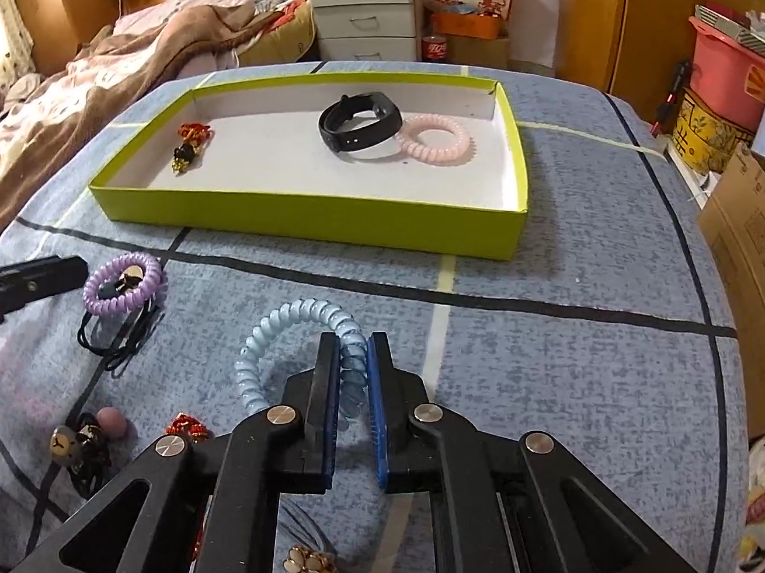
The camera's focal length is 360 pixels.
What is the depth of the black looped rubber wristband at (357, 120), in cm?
23.6
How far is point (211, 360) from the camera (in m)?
0.147
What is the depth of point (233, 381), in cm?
14.0
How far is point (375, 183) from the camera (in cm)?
21.0
